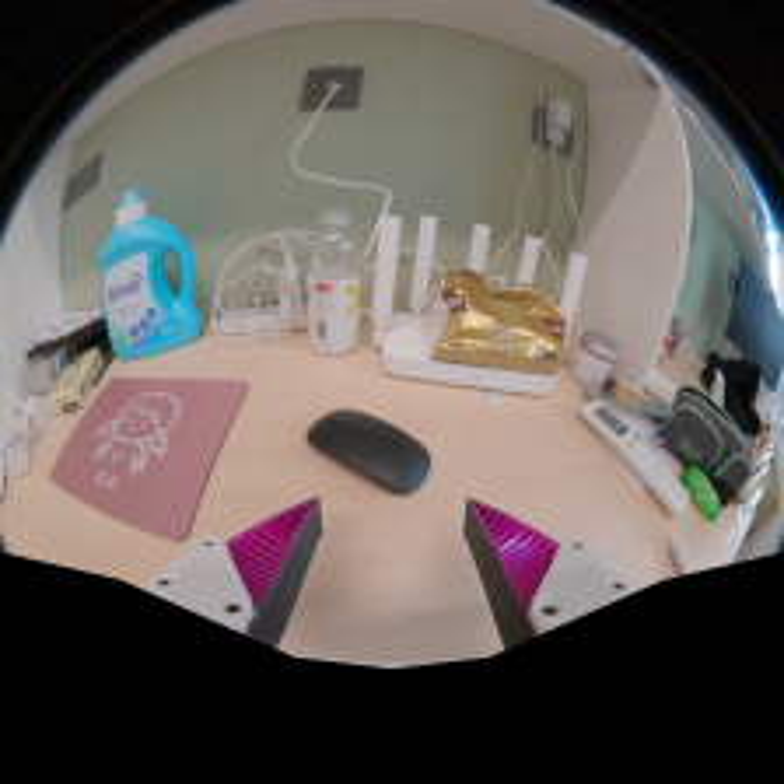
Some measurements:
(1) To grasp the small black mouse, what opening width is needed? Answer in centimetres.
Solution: 4.4 centimetres.
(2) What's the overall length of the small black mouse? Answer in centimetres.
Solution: 9.9 centimetres.
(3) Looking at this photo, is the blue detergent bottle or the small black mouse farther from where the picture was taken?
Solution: The blue detergent bottle.
